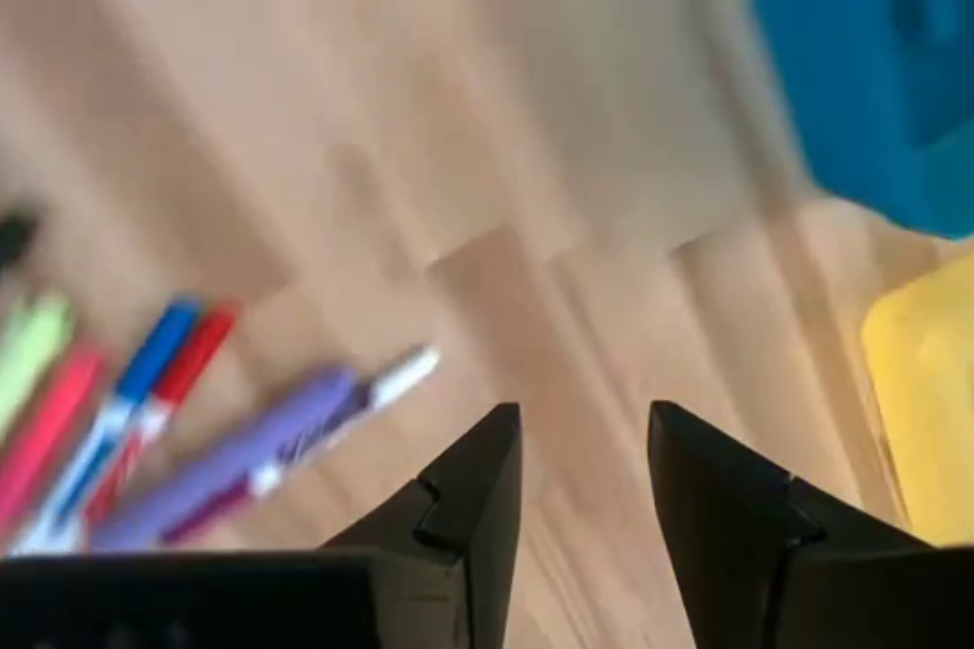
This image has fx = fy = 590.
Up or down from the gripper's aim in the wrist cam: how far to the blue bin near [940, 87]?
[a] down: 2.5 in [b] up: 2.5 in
b

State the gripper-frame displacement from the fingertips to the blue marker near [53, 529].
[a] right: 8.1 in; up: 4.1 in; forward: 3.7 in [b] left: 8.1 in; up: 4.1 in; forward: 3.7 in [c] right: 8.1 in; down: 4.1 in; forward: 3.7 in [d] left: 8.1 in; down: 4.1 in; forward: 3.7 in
d

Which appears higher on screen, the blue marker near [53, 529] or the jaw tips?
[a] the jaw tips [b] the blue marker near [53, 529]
a

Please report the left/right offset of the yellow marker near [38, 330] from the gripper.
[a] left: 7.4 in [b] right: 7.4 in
a

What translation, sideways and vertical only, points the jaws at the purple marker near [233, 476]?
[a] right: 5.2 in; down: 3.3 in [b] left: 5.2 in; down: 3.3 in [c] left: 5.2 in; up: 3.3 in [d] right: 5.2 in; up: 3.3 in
b

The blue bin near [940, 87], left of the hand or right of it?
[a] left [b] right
b

